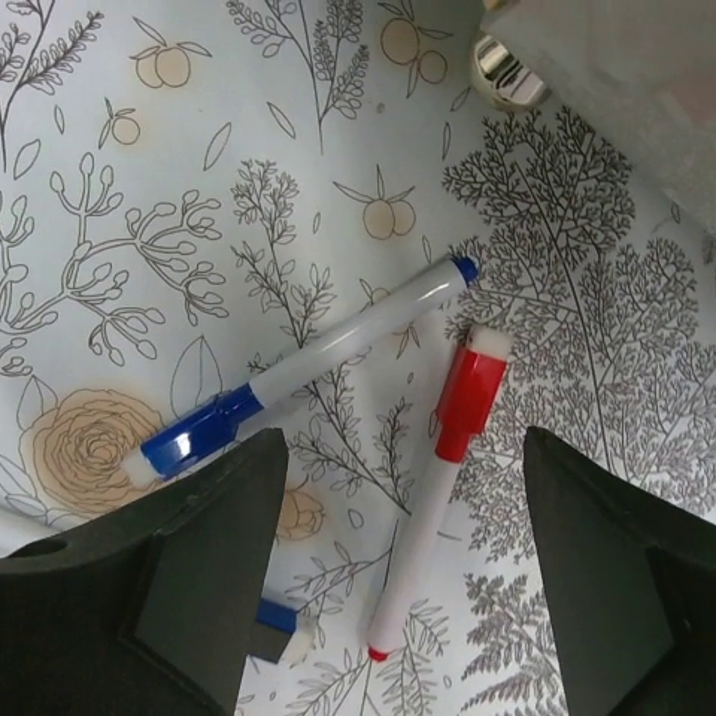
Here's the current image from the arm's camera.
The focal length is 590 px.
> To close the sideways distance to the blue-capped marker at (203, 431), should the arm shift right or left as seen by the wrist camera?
left
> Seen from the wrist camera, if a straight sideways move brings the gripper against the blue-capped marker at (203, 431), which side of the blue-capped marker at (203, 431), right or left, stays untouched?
left
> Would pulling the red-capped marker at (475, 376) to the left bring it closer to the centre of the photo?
yes
